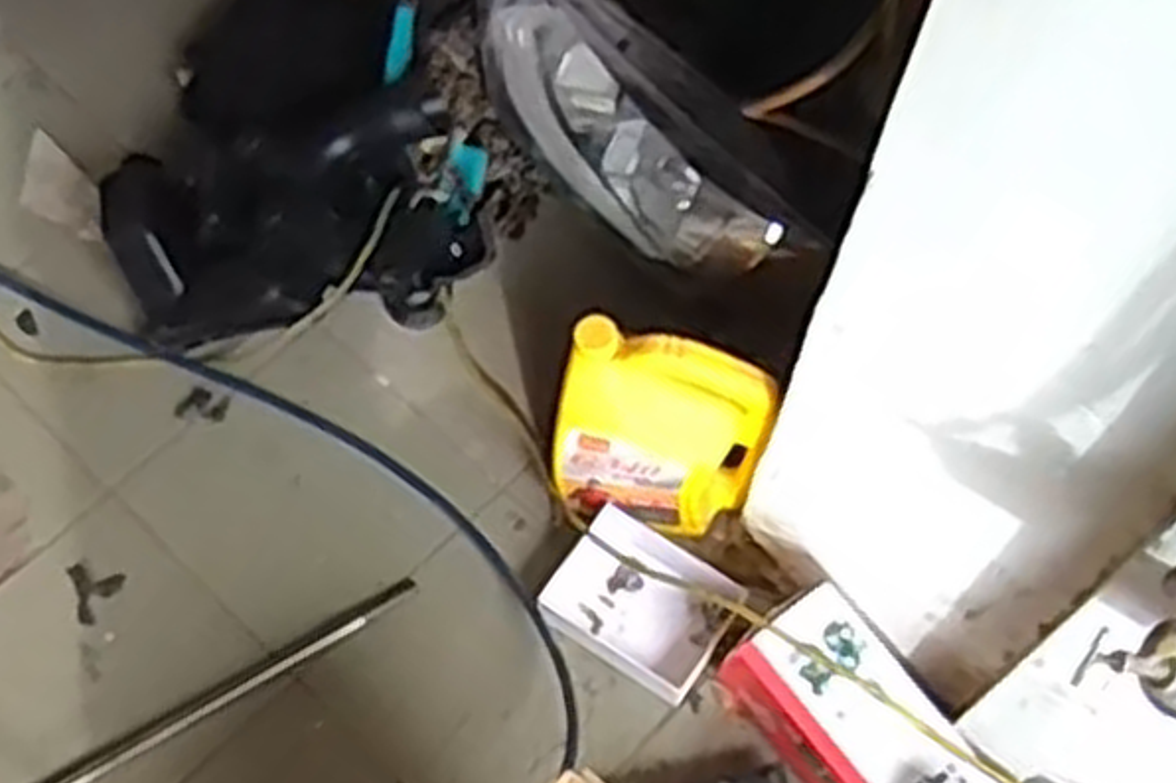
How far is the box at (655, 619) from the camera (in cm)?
150.5
